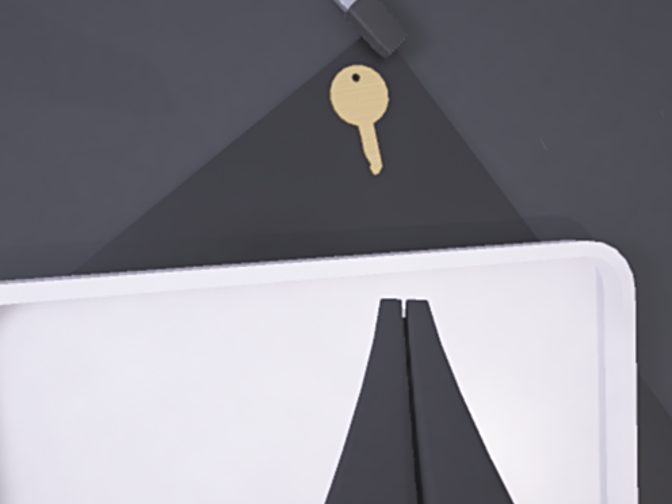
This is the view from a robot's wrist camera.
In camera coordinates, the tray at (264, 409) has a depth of 222 mm.
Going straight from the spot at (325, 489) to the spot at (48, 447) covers 117 mm.
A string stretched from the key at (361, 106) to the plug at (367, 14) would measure 38 mm.
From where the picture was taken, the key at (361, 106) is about 221 mm away.
